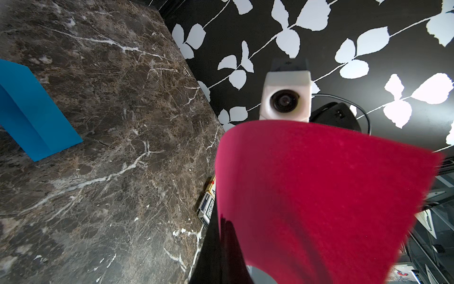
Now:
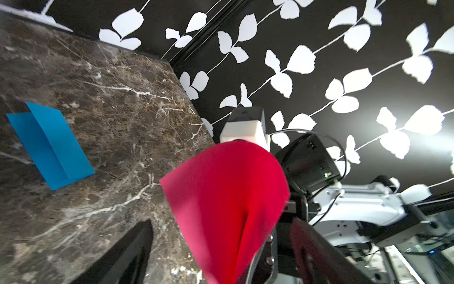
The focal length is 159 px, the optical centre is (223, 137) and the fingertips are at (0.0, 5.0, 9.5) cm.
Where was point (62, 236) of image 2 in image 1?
[54, 208]
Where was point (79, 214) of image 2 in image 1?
[70, 185]
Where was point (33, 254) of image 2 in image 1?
[25, 228]
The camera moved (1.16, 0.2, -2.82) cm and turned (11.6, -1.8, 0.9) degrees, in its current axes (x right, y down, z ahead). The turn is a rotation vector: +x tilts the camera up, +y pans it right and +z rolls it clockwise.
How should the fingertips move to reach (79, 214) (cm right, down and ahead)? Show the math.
Match in image 1: (70, 185)
Lens distortion: small
Corrected for the turn = (70, 185) rotated by (-11.6, 1.8, -0.9) degrees = (68, 223)
Parallax in x = 68 - 79 = -11 px
Pixels from centre = 68 - 223 = -155 px
Depth = (focal length × move right - pixels from centre × move ahead) / parallax = (159 × 1.16 - (-155) × (-2.82)) / (-11) = (184.44 - 437.1) / (-11) = -252.66 / (-11) = 23.0 cm
Right of the camera ≈ -20.8 cm
Down from the camera ≈ 10.3 cm
From the fingertips = (right, down, depth) - fingertips = (-20.8, 10.3, 23.0) - (0.0, 5.0, 9.5) = (-20.8, 5.3, 13.5) cm
Is that point where the fingertips would close? no
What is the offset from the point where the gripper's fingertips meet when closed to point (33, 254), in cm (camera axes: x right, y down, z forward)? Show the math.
Match in image 1: (25, 228)
Lens distortion: small
Corrected for the turn = (25, 228) rotated by (-11.6, 1.8, -0.9) degrees = (10, 276)
Parallax in x = 10 - 33 = -23 px
Pixels from centre = 10 - 223 = -213 px
Depth = (focal length × move right - pixels from centre × move ahead) / parallax = (159 × 1.16 - (-213) × (-2.82)) / (-23) = (184.44 - 600.66) / (-23) = -416.22 / (-23) = 18.1 cm
Right of the camera ≈ -21.6 cm
Down from the camera ≈ 12.5 cm
From the fingertips = (right, down, depth) - fingertips = (-21.6, 12.5, 18.1) - (0.0, 5.0, 9.5) = (-21.6, 7.5, 8.6) cm
Is that point where the fingertips would close? no
